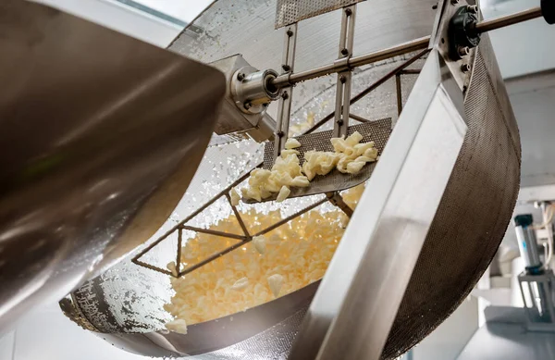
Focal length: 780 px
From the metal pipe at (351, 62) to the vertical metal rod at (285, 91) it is twenty-six centimetres.
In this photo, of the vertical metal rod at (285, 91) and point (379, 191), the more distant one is the vertical metal rod at (285, 91).
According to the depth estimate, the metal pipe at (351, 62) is one hundred ninety-three centimetres from the camera.
